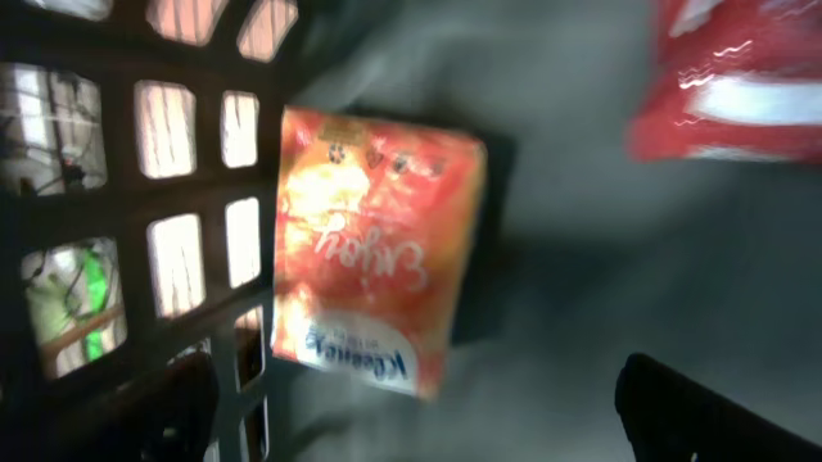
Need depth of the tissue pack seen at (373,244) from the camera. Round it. 0.10 metres
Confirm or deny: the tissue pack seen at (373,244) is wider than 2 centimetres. yes
